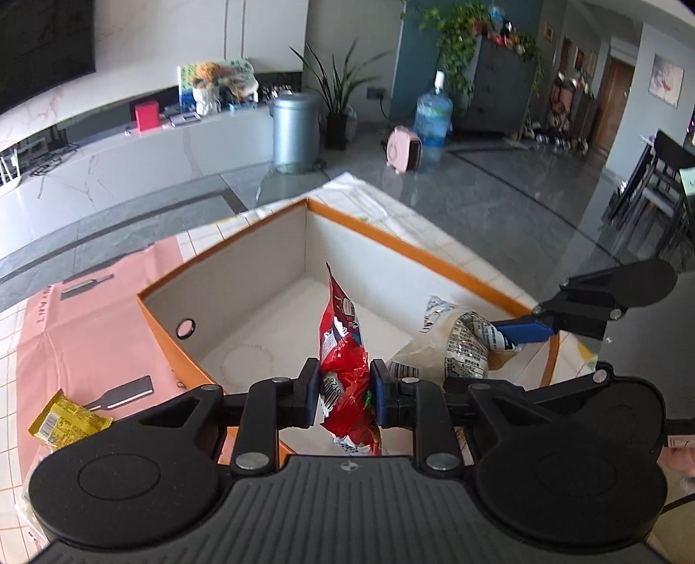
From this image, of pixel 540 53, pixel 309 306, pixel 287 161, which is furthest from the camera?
pixel 540 53

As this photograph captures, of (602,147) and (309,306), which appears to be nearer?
(309,306)

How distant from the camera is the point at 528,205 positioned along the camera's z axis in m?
1.684

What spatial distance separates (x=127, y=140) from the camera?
1.151m

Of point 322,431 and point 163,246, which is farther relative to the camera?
point 163,246

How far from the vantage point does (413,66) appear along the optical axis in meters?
2.017

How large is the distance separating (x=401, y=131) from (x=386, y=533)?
1831 millimetres

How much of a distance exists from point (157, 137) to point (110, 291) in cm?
126.6

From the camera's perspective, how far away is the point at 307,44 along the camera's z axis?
153.4 cm

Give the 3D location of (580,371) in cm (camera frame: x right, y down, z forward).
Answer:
(30.7, 10.8, 33.8)

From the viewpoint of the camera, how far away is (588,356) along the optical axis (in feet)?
1.172

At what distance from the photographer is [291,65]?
1.572 metres

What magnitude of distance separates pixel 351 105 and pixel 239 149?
0.967 m

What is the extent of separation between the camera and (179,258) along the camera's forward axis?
0.417 meters

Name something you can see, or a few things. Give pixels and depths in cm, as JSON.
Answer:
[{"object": "orange box", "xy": [408, 247], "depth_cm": 30.3}, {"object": "red packet", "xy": [343, 347], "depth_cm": 13.5}]

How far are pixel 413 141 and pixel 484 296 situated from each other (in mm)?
1543

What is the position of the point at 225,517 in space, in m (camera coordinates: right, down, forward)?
(-0.022, 0.040, 0.044)

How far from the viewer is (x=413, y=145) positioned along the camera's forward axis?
1590mm
